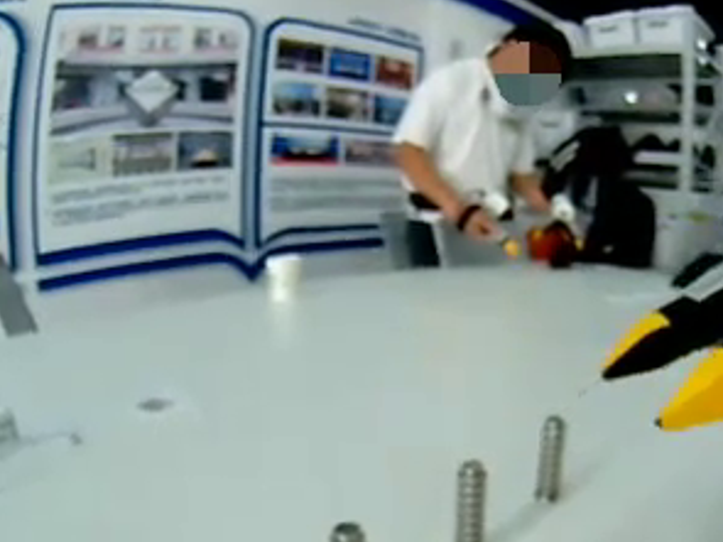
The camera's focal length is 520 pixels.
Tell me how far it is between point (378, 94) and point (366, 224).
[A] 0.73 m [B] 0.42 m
[A]
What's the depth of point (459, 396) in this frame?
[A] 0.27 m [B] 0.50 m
[B]
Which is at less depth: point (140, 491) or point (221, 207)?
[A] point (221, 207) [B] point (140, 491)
[B]
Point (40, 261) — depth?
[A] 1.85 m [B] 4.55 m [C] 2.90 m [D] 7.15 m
[A]
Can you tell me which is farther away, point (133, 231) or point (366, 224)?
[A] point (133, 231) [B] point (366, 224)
[B]
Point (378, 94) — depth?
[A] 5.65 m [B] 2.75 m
[B]
